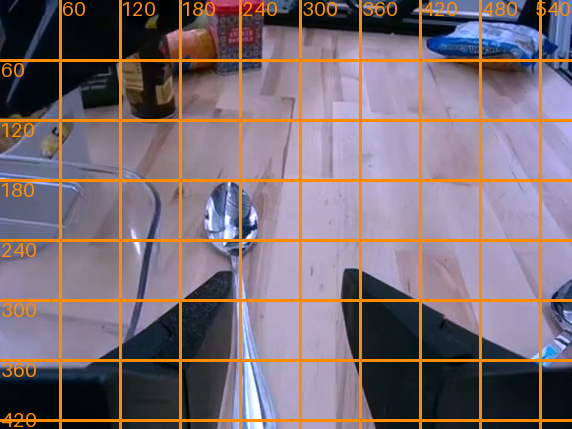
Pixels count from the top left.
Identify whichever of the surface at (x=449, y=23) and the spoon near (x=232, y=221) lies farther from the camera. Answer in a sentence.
Seen from the camera, of the surface at (x=449, y=23) and the spoon near (x=232, y=221) the further one is the surface at (x=449, y=23).

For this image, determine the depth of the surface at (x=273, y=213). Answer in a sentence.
In camera coordinates, the surface at (x=273, y=213) has a depth of 12.0 in.

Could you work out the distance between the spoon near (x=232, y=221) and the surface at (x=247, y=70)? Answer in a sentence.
Measured in 3D, the distance from the spoon near (x=232, y=221) to the surface at (x=247, y=70) is 12.1 in.

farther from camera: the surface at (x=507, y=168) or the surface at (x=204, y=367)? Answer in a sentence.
Given the surface at (x=507, y=168) and the surface at (x=204, y=367), the farther one from the lens is the surface at (x=507, y=168).

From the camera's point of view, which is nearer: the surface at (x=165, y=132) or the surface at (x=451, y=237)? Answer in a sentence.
Comparing the surface at (x=165, y=132) and the surface at (x=451, y=237), the smaller distance from the camera belongs to the surface at (x=451, y=237).

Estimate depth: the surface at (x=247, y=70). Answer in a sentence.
The estimated depth of the surface at (x=247, y=70) from the camera is 20.0 in.

